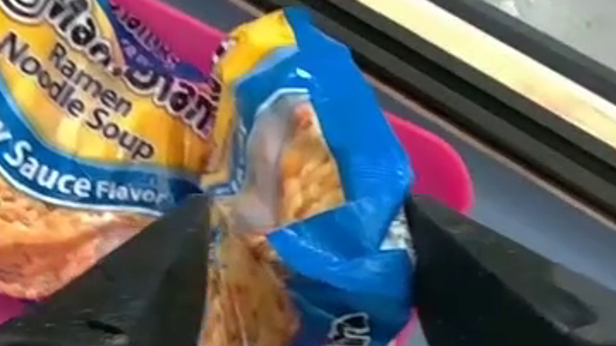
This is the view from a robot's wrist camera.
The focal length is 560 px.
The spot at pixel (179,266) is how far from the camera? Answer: 8.0 cm
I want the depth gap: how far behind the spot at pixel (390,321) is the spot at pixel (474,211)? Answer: 13.7 cm
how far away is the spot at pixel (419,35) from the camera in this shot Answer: 22.7 cm
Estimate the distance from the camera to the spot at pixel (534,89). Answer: 22.5 cm
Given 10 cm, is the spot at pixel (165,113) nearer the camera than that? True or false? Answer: false
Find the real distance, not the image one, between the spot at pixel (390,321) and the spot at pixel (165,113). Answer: 13.4 cm
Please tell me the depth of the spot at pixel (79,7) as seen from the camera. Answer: 18.2 cm
